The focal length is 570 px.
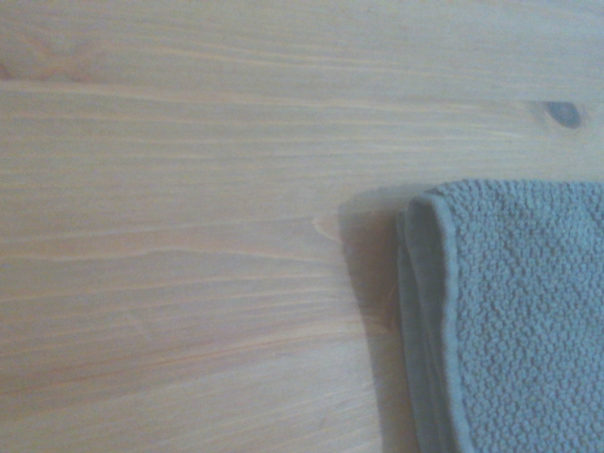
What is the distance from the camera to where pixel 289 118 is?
0.208m

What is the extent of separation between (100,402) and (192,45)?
11.8 centimetres

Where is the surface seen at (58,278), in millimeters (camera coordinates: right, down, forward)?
(-67, 13, 160)

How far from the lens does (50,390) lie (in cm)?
15.4

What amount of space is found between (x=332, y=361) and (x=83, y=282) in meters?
0.086

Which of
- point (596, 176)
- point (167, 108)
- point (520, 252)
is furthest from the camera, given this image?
point (596, 176)

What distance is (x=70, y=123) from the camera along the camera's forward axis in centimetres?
17.0

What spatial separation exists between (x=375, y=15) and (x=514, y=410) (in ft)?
0.539

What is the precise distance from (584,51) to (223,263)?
240 mm

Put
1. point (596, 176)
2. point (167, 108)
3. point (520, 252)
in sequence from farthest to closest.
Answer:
point (596, 176) → point (520, 252) → point (167, 108)

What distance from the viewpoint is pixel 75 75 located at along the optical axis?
0.174 metres

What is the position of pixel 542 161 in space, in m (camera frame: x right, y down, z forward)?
(0.115, -0.034, 0.272)

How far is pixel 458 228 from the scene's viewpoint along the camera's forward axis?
8.18 inches

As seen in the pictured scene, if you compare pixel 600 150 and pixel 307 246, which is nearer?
pixel 307 246

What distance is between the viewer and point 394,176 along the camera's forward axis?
0.745ft

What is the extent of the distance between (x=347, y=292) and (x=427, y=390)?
45 millimetres

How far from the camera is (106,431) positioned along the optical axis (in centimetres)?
15.9

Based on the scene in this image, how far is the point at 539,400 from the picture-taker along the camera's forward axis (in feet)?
0.705

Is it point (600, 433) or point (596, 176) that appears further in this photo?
point (596, 176)

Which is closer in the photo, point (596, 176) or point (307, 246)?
point (307, 246)

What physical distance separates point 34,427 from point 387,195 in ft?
0.467

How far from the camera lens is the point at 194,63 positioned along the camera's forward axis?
0.194 metres

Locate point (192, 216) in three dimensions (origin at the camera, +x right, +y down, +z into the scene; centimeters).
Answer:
(-3.4, -0.5, 18.3)
